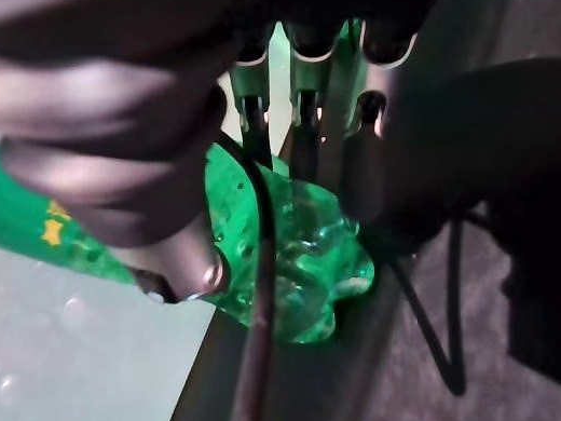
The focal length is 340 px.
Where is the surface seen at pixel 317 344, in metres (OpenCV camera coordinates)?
(0.020, 0.072, 0.187)

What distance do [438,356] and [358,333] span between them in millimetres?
38

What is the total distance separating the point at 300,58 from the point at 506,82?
0.103 m

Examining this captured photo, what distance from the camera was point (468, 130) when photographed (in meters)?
0.168

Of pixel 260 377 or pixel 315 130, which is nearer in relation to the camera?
pixel 260 377

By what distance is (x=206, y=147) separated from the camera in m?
0.070

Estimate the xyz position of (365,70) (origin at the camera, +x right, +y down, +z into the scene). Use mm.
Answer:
(29, -48, 121)

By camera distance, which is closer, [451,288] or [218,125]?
[218,125]

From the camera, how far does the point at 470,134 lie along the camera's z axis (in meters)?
0.167

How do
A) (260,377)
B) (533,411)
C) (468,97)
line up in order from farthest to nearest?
(468,97)
(533,411)
(260,377)

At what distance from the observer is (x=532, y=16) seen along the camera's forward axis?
16.4 cm

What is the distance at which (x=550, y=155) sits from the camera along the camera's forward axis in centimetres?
14.2

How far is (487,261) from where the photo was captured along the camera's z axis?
0.474ft

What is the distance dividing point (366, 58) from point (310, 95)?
1.26 inches

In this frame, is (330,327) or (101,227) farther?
(330,327)

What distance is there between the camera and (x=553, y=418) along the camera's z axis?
0.115m

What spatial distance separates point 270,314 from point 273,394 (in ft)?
0.429

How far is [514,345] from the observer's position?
0.129 m

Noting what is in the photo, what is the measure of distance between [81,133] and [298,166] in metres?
0.135

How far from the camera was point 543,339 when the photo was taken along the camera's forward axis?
124mm

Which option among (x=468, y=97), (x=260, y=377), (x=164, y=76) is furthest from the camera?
(x=468, y=97)

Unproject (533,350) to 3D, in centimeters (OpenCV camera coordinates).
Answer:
(8.7, 4.8, 12.5)

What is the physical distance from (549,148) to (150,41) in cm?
15.7
